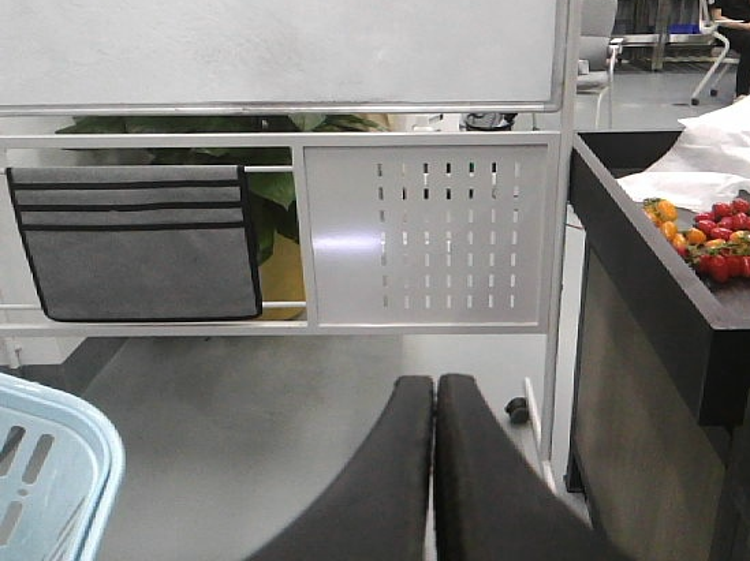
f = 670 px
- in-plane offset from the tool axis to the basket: 21 cm to the left; 17 cm down
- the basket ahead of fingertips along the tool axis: 22 cm
